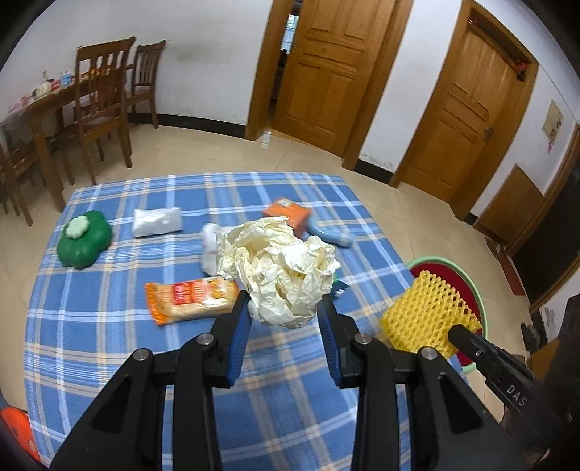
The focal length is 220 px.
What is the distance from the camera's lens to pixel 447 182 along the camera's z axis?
183.7cm

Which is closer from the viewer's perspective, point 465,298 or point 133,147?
point 465,298

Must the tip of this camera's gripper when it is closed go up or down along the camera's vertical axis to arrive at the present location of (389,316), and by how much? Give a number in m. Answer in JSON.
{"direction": "down", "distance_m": 0.035}

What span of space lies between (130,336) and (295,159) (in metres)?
1.74

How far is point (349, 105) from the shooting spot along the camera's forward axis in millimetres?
1620

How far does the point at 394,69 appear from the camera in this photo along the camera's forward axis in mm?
1135

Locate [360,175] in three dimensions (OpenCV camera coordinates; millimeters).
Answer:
(628, -550, 1793)

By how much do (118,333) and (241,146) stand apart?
178.6 cm

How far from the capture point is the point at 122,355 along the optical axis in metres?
0.15

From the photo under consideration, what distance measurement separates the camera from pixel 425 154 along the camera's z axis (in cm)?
171.6

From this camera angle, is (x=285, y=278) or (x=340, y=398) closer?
(x=285, y=278)

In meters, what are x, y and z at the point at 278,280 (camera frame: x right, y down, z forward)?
(-0.004, 0.019, 0.104)

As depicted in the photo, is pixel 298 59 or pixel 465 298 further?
pixel 298 59

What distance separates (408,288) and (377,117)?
170.4 centimetres

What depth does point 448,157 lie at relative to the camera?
166.5cm

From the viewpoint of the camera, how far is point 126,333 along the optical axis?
17.0 cm

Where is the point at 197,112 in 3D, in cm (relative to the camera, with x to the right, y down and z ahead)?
(-83.3, -117.6, 169.7)

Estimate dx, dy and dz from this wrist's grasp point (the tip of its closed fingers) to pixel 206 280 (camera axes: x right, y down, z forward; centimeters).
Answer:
(-8.3, 0.7, 8.7)

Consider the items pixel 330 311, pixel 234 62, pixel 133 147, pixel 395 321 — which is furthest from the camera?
pixel 133 147

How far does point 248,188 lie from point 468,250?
6.526 ft

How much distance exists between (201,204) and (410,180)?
2.18 m

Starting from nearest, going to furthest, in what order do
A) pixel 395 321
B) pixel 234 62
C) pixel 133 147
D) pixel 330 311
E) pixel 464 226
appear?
pixel 330 311, pixel 395 321, pixel 234 62, pixel 133 147, pixel 464 226

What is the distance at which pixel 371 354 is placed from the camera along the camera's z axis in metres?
0.07

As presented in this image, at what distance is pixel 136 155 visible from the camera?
4.510 feet

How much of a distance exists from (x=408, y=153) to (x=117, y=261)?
6.505 ft

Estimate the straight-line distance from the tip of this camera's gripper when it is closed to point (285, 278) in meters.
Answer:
0.03

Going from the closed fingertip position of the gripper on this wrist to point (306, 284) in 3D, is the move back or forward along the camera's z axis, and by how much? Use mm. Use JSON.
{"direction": "back", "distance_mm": 27}
